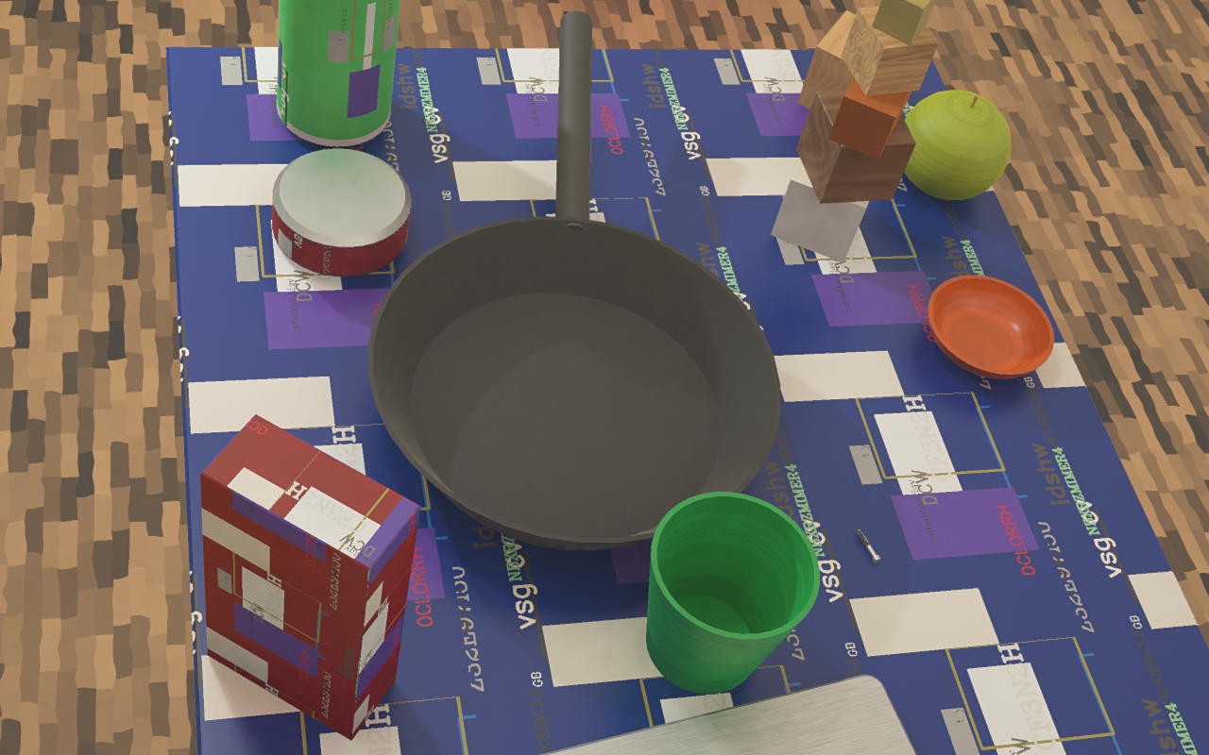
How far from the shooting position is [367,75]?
1023mm

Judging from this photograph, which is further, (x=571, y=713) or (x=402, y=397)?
(x=402, y=397)

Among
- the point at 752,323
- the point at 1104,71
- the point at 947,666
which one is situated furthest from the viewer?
the point at 1104,71

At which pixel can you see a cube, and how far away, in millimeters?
[846, 164], 1012 millimeters

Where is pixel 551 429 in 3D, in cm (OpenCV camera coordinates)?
(-3.1, 3.1, 94.7)

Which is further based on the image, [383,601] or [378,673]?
[378,673]

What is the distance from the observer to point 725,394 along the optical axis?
3.205ft

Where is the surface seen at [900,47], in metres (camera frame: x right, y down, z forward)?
(0.175, -0.195, 0.952)

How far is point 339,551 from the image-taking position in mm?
687

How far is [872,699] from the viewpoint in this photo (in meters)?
0.860

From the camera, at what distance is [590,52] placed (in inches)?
42.24

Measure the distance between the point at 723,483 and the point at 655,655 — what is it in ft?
0.375

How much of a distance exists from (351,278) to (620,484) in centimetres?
21.7

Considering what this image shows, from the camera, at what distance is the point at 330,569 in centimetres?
70.0

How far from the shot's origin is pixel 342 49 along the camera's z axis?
3.275ft

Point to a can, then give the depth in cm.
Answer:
(341, 212), 98.5 cm

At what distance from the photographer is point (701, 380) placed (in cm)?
99.0

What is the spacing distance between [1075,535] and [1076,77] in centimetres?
178.2

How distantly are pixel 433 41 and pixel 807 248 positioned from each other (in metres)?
1.411
